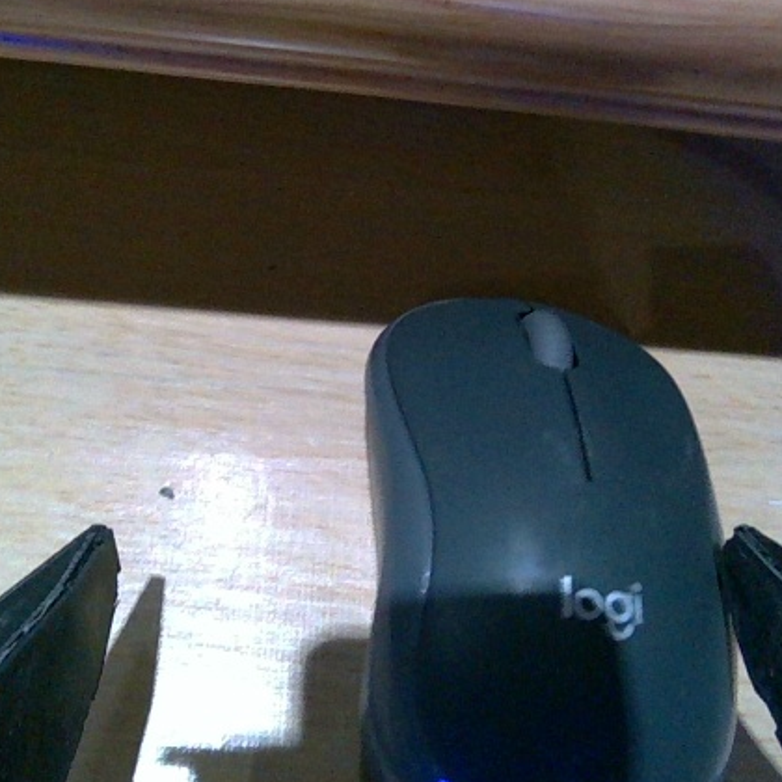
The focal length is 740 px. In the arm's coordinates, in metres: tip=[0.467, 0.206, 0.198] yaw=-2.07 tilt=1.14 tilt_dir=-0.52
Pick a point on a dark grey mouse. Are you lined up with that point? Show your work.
Dark grey mouse: at (546, 550)
Where the gripper would land if lowered straight down: (408, 564)
Offset right in the picture ≈ 0.019 m
Offset up in the picture ≈ 0.001 m
Picture right, in the arm's axes = (cos(yaw), sin(yaw)) = (cos(-2.07), sin(-2.07)) = (-0.479, -0.878)
Picture up, in the arm's axes = (-sin(yaw), cos(yaw)) = (0.878, -0.479)
Move = offset right × picture right + offset up × picture up = 0.019 × (-0.479, -0.878) + 0.001 × (0.878, -0.479) = (-0.008, -0.017) m
Target = tip + move = (0.467, 0.206) + (-0.008, -0.017) = (0.459, 0.189) m
Length of the move = √((-0.008)² + (-0.017)²) = 0.019 m
Lined up (within 0.02 m)? 0.019 < 0.02, so yes
